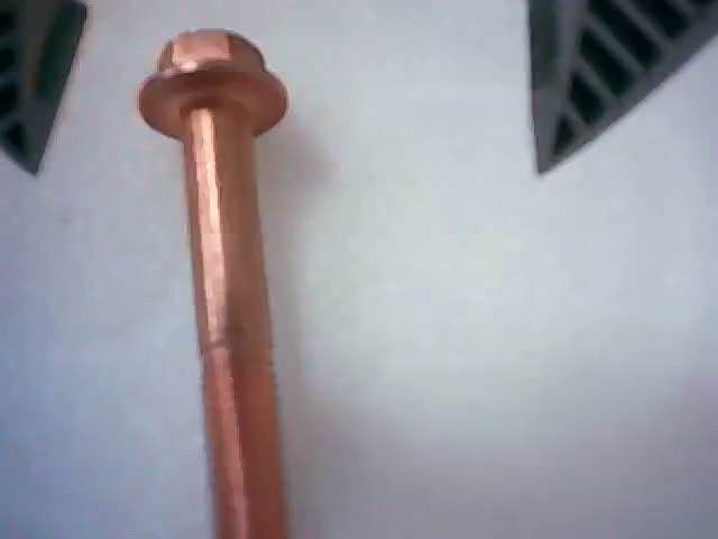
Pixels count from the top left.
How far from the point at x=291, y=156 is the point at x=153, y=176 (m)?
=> 0.040 m
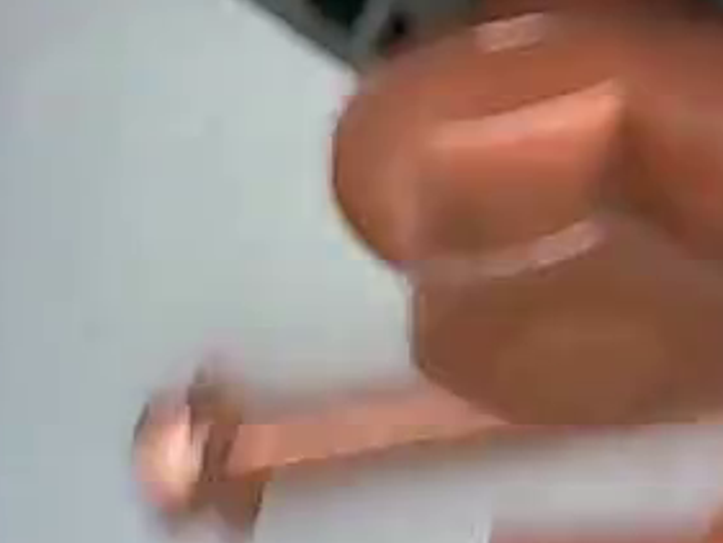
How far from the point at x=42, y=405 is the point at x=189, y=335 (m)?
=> 0.036 m
